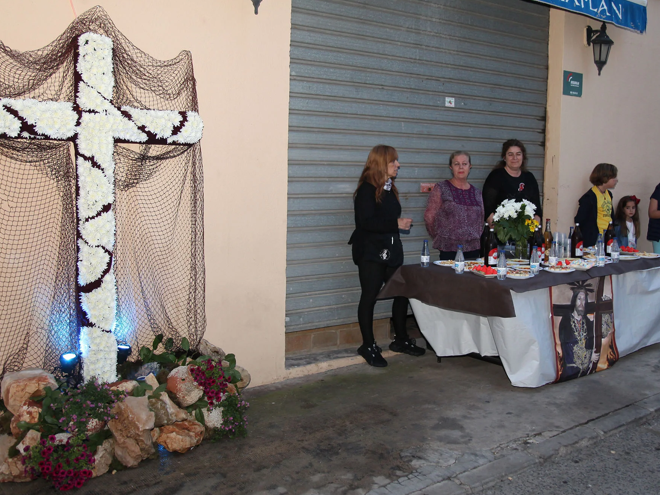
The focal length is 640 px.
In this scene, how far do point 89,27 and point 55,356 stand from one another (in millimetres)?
2138

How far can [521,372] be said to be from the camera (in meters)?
4.87

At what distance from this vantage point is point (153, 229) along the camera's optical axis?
4615mm

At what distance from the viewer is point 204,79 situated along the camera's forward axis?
471 cm

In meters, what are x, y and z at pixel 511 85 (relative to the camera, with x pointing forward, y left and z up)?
(6.92, -2.01, 1.80)

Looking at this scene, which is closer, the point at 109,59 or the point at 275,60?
the point at 109,59

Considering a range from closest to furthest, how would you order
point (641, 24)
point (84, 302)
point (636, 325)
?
1. point (84, 302)
2. point (636, 325)
3. point (641, 24)

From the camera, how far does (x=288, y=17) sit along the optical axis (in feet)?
16.9

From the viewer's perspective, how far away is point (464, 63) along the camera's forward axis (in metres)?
6.48

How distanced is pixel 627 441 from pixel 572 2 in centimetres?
435

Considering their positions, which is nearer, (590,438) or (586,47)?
(590,438)

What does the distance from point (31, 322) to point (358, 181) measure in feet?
9.61

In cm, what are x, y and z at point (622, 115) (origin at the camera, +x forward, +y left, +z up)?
(796, -377, 170)

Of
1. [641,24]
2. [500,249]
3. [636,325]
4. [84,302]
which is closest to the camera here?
[84,302]

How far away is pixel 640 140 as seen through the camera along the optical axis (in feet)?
27.1

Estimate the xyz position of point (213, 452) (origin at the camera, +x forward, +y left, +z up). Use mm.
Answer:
(3959, 705, -1248)

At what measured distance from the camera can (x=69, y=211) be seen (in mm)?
4200

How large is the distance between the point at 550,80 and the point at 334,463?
5.39m

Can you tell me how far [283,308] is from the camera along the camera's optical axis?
533 cm

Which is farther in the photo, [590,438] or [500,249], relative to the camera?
[500,249]

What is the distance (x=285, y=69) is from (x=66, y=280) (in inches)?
91.3

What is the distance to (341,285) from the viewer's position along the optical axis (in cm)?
585

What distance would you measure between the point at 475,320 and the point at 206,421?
239 cm
